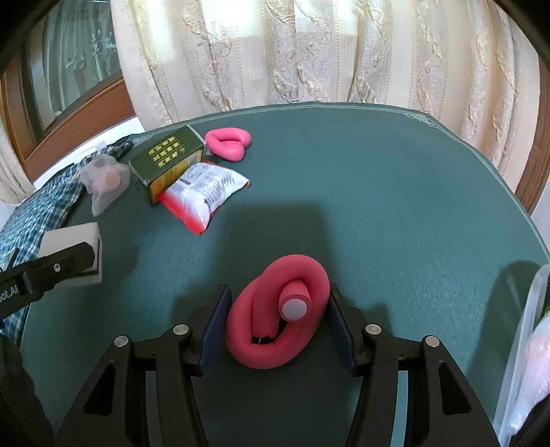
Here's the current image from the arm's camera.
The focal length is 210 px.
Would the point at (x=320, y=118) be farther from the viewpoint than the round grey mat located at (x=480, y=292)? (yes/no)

not visible

